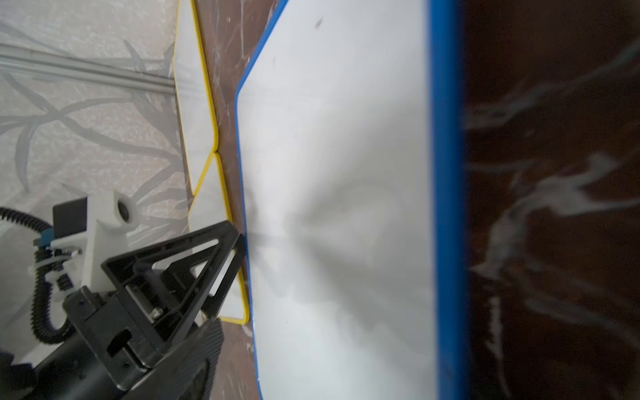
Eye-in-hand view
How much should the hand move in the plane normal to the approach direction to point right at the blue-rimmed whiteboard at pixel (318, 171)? right by 0.1 in / up by 1.7 in
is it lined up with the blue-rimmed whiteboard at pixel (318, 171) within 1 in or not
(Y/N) N
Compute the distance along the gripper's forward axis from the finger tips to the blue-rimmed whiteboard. about 2.5 in
